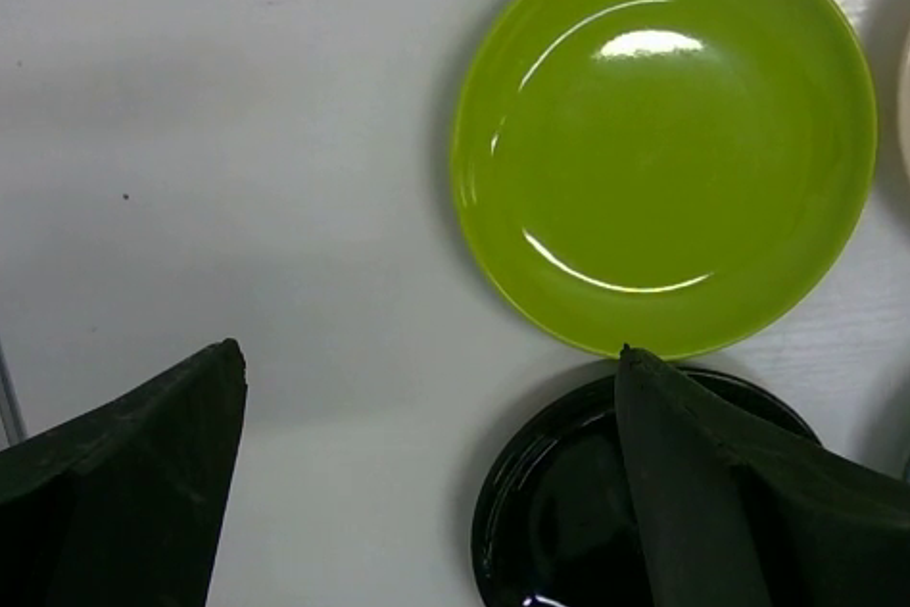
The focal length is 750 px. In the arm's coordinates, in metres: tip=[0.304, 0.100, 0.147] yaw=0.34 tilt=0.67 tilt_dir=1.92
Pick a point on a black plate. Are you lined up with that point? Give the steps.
Black plate: at (557, 538)
Where the gripper would land, going straight down: (452, 246)
Offset right in the picture ≈ 0.042 m
Offset up in the picture ≈ -0.122 m
Picture right, in the arm's axes = (cos(yaw), sin(yaw)) = (cos(0.34), sin(0.34)) = (0.943, 0.333)
Picture up, in the arm's axes = (-sin(yaw), cos(yaw)) = (-0.333, 0.943)
Move = offset right * picture right + offset up * picture up = 0.042 * (0.943, 0.333) + (-0.122) * (-0.333, 0.943) = (0.080, -0.101) m
New position = tip + move = (0.304, 0.100) + (0.080, -0.101) = (0.384, -0.001) m
Length of the move = sqrt(0.080^2 + (-0.101)^2) = 0.129 m
Lined up (within 0.02 m)? 0.129 >= 0.02, so no
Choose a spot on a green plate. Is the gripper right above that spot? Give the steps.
Green plate: at (663, 131)
Where the gripper would land, going straight down: (452, 246)
Offset right in the picture ≈ 0.078 m
Offset up in the picture ≈ 0.043 m
Picture right, in the arm's axes = (cos(yaw), sin(yaw)) = (cos(0.34), sin(0.34)) = (0.943, 0.333)
Picture up, in the arm's axes = (-sin(yaw), cos(yaw)) = (-0.333, 0.943)
Move = offset right * picture right + offset up * picture up = 0.078 * (0.943, 0.333) + 0.043 * (-0.333, 0.943) = (0.059, 0.067) m
New position = tip + move = (0.304, 0.100) + (0.059, 0.067) = (0.363, 0.167) m
Length of the move = sqrt(0.059^2 + 0.067^2) = 0.089 m
Lined up (within 0.02 m)? 0.089 >= 0.02, so no
